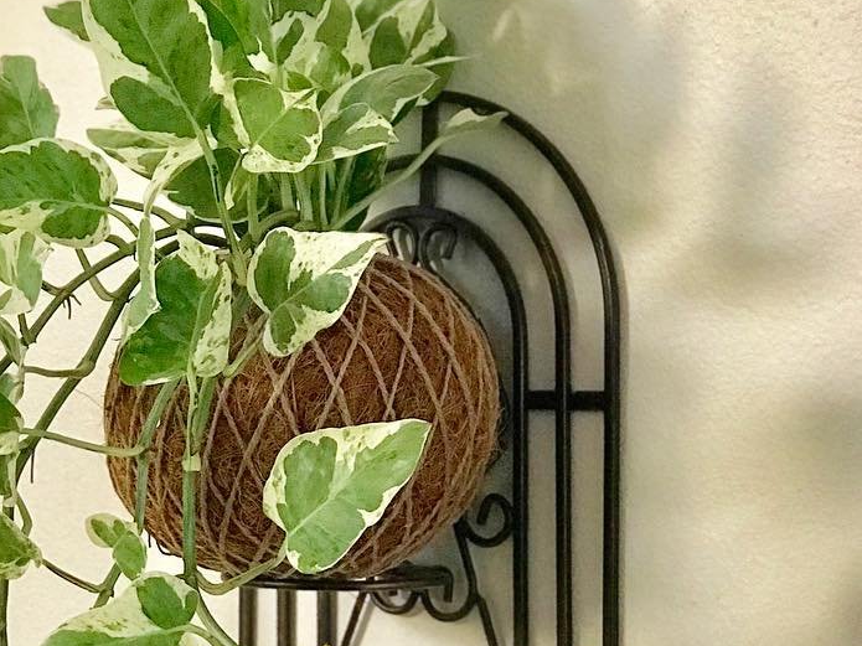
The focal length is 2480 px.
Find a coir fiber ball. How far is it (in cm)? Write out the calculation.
Position in the image: (315, 393)
Edges: (125, 504), (493, 356)
Size in the image = √((493 - 125)² + (504 - 356)²) = 397 px
Real size ≈ 13.8 cm
Depth = focal length × real size / size in the image = 2480 × 13.8 / 397 = 86.2 cm
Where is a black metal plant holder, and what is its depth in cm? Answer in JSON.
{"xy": [515, 474], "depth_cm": 95.9}
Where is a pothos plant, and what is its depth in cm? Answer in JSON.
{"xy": [180, 311], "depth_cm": 80.7}
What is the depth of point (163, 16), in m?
0.79
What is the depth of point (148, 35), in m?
0.79
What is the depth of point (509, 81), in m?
0.96
